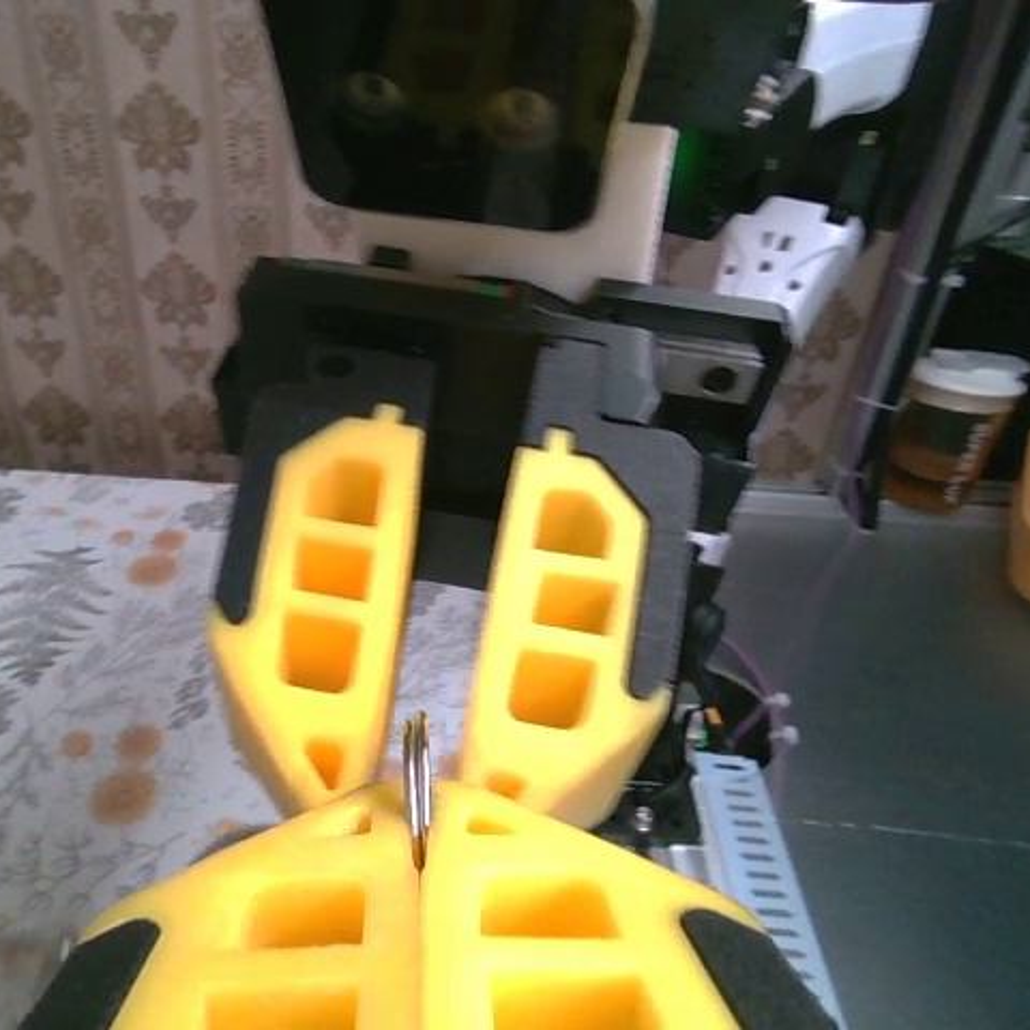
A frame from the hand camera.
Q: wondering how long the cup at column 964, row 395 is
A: 143 mm.
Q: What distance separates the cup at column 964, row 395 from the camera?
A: 706 mm.
